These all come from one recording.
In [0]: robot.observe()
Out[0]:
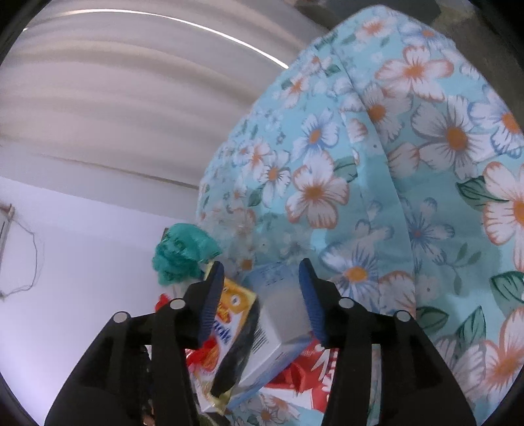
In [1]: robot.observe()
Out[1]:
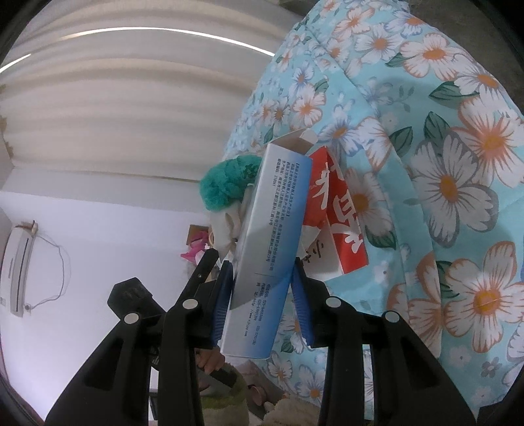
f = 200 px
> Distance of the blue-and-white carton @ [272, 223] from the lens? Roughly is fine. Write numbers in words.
one hundred thirteen millimetres
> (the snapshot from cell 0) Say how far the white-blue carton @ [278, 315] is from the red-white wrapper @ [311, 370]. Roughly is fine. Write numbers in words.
fifty-seven millimetres
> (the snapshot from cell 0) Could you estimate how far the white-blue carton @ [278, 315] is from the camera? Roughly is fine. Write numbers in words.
one hundred nine millimetres
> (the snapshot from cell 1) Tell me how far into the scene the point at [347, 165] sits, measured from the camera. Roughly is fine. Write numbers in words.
one hundred sixty-six millimetres
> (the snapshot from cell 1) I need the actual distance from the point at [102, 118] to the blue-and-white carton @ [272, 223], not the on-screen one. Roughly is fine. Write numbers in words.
one thousand three hundred fifty-four millimetres
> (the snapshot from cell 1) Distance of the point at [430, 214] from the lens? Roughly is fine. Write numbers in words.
ninety-nine millimetres
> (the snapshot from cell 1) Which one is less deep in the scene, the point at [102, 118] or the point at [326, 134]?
the point at [326, 134]
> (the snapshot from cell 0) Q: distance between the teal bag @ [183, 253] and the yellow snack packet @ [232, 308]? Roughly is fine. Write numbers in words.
ninety millimetres
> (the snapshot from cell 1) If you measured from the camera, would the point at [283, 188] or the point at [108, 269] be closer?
the point at [283, 188]
